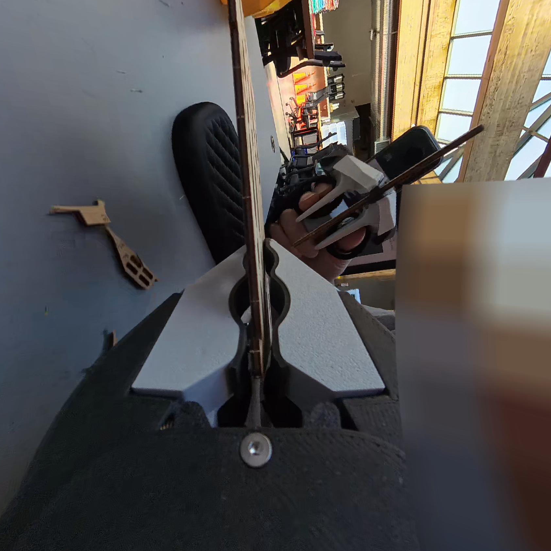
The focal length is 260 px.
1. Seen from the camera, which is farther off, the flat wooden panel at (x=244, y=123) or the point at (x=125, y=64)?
point at (x=125, y=64)
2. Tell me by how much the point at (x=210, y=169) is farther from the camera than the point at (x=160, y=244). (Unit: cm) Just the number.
3.8
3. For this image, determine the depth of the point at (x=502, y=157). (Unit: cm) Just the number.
401.2
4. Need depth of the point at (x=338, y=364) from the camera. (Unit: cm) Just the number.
7.2
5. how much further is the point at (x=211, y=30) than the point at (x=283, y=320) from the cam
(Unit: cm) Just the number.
19.3
